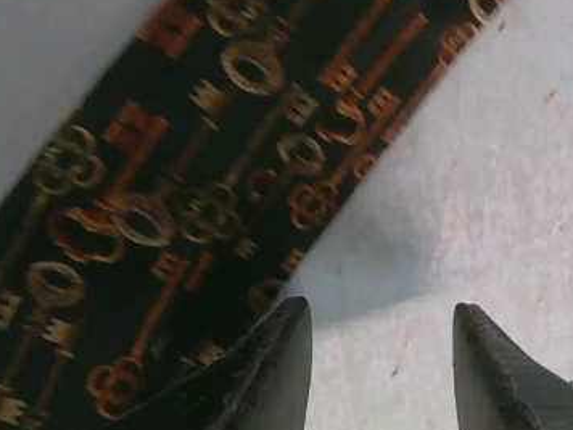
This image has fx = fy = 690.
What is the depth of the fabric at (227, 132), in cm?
13.0
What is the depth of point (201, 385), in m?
0.097
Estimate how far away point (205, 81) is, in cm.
12.3
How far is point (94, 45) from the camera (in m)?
0.121
